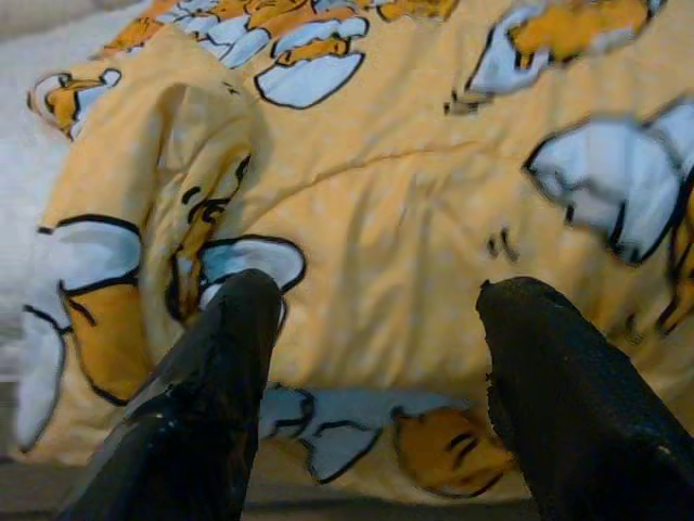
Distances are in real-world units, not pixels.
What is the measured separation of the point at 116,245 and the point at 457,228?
24.5 centimetres

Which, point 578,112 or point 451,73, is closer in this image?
point 578,112

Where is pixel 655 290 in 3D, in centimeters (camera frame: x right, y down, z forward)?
(21.6, 2.3, 30.9)

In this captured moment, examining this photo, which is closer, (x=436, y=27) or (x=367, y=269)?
(x=367, y=269)

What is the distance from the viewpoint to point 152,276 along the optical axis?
32.2 cm

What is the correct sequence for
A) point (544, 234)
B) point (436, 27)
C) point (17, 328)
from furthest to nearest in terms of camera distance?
point (436, 27) → point (17, 328) → point (544, 234)

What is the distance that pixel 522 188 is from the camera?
32.0 cm

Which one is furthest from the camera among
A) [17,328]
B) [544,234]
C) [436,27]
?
[436,27]

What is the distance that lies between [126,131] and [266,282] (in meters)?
0.291

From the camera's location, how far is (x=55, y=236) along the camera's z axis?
1.110 feet

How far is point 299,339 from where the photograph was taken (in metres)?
0.333

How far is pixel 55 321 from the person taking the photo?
12.83 inches

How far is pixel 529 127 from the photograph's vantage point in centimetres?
34.0

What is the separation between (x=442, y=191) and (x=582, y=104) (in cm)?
12.9

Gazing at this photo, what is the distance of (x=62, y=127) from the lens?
0.559 metres

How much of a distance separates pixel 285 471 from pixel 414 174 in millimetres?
330

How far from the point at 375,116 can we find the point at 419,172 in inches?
3.32

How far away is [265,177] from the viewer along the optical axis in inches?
14.80

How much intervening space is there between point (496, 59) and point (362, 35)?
0.641ft

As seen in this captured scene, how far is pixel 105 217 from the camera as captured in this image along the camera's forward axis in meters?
0.311

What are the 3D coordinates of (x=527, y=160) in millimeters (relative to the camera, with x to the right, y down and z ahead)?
(133, -72, 326)

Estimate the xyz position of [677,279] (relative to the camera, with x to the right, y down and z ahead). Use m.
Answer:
(0.229, 0.015, 0.306)

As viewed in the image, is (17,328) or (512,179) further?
(17,328)
